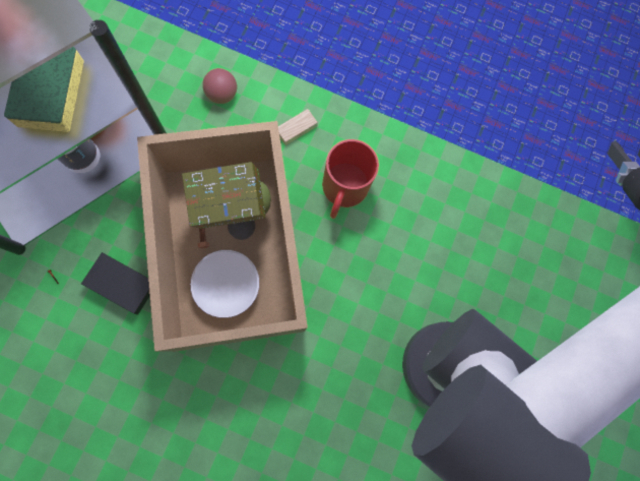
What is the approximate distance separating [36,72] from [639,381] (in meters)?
0.76

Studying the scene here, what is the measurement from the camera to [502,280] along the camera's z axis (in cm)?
82.8

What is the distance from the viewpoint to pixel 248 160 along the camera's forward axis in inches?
32.68

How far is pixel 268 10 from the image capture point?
1.84 metres

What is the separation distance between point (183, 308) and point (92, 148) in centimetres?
28.9

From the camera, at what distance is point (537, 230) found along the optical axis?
0.85 metres

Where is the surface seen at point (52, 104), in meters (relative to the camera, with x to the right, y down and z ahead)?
(-0.337, -0.171, 0.637)

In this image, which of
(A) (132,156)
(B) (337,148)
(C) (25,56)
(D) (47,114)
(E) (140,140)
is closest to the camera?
(C) (25,56)

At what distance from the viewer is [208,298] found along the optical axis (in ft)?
2.57

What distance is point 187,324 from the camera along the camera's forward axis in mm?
779

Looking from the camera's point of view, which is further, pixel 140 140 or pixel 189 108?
pixel 189 108

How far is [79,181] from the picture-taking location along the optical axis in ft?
2.67

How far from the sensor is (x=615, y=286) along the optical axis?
0.84 m

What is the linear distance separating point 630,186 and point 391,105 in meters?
1.18

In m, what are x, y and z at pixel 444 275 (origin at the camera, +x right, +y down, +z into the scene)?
(0.203, 0.056, 0.824)

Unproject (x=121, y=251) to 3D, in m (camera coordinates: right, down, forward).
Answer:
(-0.314, 0.018, 0.800)

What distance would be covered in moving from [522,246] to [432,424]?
472mm

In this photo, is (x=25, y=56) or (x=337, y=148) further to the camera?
(x=337, y=148)

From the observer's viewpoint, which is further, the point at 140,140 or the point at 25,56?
the point at 140,140

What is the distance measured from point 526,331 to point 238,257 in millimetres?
476

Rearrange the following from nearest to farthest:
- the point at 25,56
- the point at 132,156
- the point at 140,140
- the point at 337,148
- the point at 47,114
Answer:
the point at 25,56, the point at 47,114, the point at 140,140, the point at 337,148, the point at 132,156

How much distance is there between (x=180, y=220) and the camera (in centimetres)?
81.4

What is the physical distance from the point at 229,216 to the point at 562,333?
56.1cm
